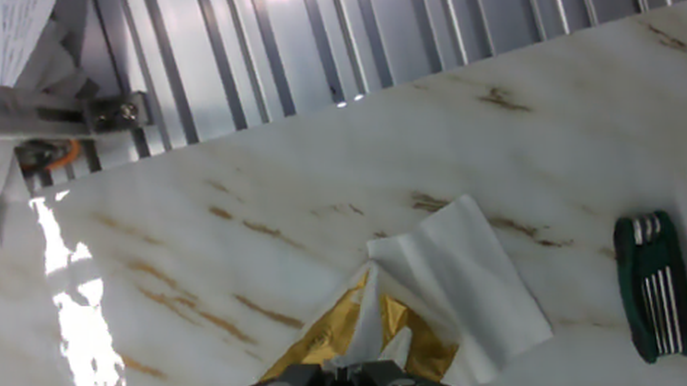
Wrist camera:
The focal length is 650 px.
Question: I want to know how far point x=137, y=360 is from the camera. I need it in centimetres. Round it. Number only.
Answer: 52

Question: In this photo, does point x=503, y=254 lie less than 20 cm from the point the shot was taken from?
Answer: no

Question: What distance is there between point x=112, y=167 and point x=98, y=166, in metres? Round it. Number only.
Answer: 0.01

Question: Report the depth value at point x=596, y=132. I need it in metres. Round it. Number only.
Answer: 0.50

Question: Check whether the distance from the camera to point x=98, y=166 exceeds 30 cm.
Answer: yes

